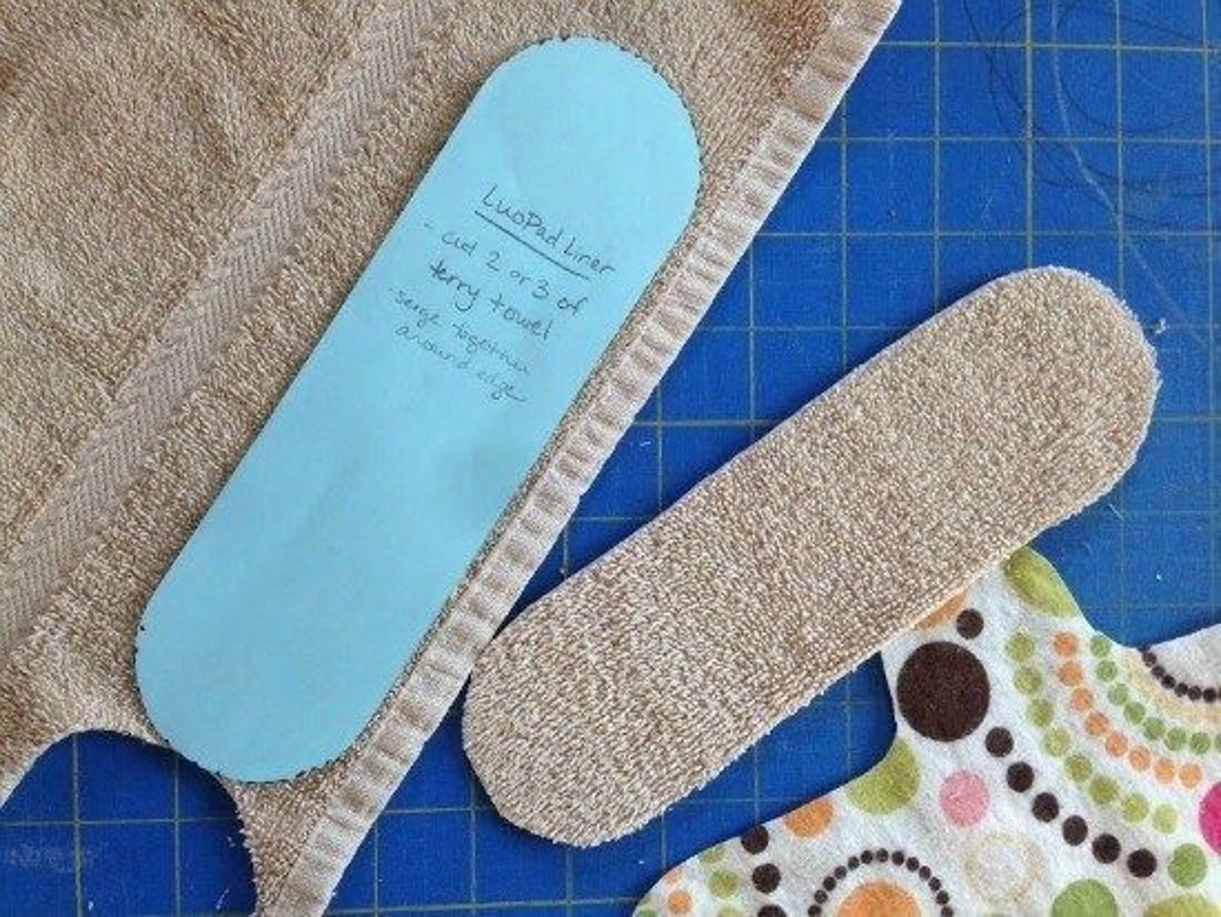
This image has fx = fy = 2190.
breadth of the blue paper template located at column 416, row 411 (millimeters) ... 65
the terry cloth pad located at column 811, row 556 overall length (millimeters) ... 217
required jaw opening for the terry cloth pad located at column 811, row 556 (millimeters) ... 62
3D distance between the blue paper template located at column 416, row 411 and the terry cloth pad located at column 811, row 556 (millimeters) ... 115
